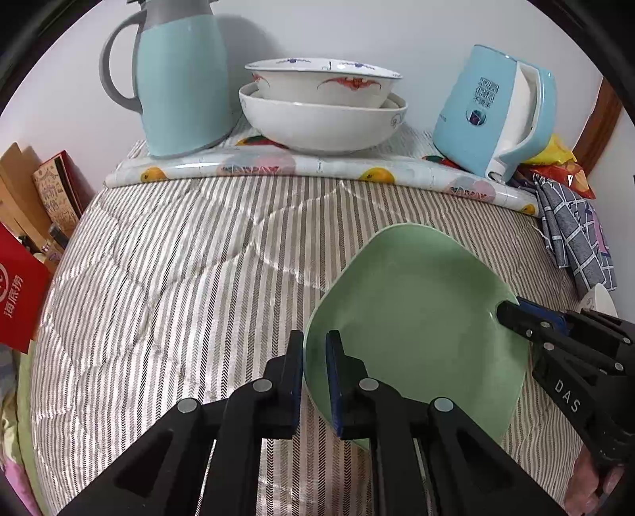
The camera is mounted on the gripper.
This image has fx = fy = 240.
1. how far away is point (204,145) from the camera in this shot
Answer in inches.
Roughly 9.9 inches.
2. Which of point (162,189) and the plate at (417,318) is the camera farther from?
Point (162,189).
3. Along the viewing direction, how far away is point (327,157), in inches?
Roughly 9.0 inches.
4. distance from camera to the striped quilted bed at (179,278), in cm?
Roughly 17.4 centimetres.
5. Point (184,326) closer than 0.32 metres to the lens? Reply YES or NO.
YES.
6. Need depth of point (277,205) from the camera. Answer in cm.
Roughly 21.6 centimetres.
